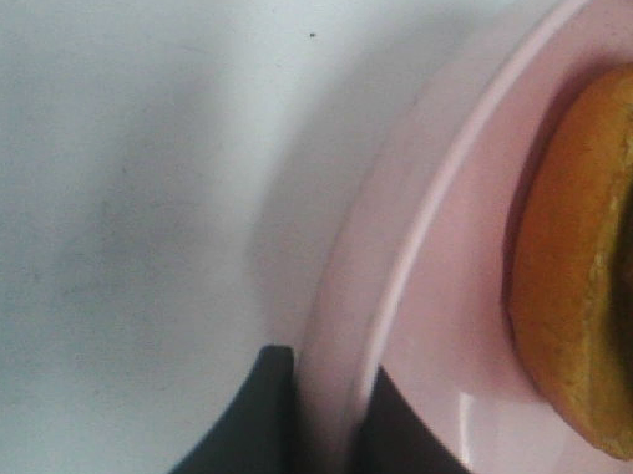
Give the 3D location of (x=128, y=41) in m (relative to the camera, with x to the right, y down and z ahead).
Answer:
(-0.042, -0.044, 0.139)

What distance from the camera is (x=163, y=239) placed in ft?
0.49

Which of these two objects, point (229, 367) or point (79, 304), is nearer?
point (79, 304)

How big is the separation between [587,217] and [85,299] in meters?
0.11

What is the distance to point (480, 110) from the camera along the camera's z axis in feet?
0.29

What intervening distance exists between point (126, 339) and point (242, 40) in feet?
0.26

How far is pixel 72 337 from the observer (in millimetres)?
139

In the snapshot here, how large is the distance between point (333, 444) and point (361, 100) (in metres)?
0.11

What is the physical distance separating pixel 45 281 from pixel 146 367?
0.106 feet

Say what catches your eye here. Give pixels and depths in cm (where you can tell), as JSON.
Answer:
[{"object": "burger", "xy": [613, 265], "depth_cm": 13.7}, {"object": "pink plate", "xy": [414, 265]}]

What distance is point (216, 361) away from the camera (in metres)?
0.16

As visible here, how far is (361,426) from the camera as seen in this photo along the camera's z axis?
0.297 feet

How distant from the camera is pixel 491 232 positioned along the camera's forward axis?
151mm

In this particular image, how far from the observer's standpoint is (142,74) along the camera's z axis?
5.57 inches

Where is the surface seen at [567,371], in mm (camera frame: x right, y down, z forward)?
(56, 30, 141)

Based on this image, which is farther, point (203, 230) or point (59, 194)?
point (203, 230)

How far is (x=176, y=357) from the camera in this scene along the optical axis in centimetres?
15.5
